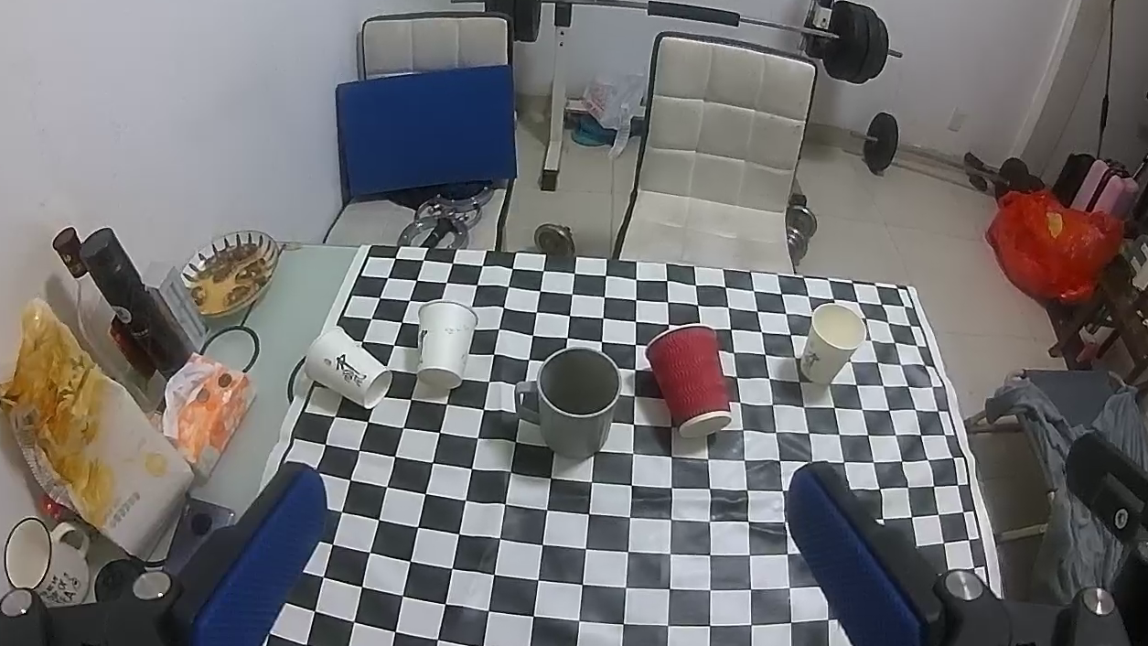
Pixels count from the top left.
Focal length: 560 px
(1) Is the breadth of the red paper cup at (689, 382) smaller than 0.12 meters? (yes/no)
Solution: Yes
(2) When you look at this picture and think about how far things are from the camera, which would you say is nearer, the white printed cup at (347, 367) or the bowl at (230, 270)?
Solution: The white printed cup
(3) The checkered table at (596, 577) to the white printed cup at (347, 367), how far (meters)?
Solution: 0.349 meters
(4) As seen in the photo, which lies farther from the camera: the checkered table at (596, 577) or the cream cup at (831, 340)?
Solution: The cream cup
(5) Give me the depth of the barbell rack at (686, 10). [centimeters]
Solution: 176.7 centimeters
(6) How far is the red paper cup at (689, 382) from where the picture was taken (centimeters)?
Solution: 58.5 centimeters
